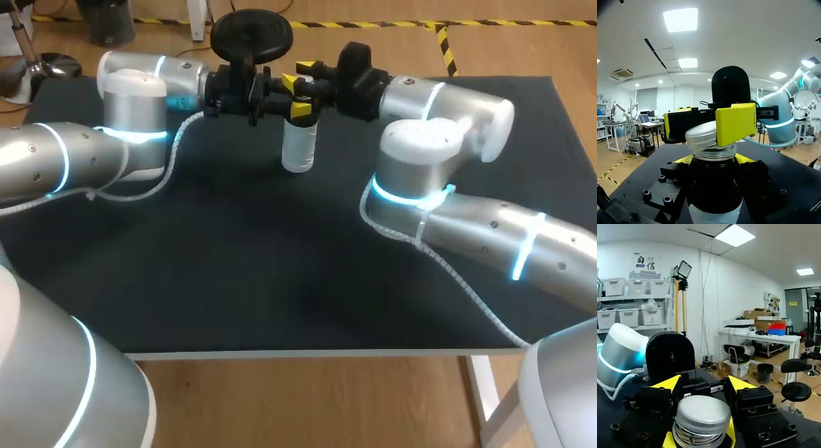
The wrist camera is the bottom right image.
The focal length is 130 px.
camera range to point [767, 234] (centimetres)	165.5
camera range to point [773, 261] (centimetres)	280.2
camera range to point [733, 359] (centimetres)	171.7
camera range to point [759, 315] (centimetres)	306.6
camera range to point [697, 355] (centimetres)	260.1
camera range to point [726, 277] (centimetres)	285.1
